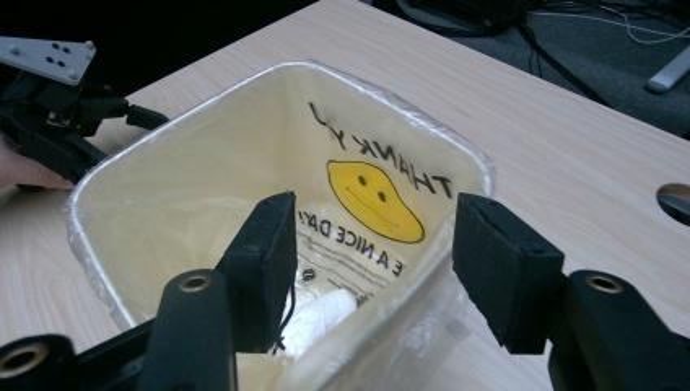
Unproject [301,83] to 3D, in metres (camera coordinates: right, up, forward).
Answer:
(-0.028, 0.073, 0.232)

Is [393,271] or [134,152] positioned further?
[393,271]

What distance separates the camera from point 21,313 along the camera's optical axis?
0.287 meters

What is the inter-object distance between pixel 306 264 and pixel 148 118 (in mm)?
257

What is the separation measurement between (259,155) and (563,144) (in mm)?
307

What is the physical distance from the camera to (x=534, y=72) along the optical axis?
1.429 meters

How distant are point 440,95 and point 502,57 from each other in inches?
51.64

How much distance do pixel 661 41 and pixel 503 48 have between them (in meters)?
0.658

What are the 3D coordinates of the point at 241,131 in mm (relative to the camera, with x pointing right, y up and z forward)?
(-67, 42, 230)

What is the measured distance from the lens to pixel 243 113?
0.223 meters

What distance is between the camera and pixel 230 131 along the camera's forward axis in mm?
224

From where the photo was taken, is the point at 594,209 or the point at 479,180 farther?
the point at 594,209

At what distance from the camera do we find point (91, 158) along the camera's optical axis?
12.19 inches

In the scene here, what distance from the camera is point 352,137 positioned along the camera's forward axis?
8.89 inches

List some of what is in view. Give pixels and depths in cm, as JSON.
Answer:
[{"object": "plastic bag", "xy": [202, 178], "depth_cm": 22.6}, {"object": "crumpled white wad", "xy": [324, 313], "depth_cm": 25.4}]

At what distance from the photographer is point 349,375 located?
0.403 ft

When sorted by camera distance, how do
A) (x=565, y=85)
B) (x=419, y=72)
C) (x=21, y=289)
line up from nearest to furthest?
(x=21, y=289), (x=419, y=72), (x=565, y=85)

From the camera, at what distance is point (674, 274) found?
0.274 m
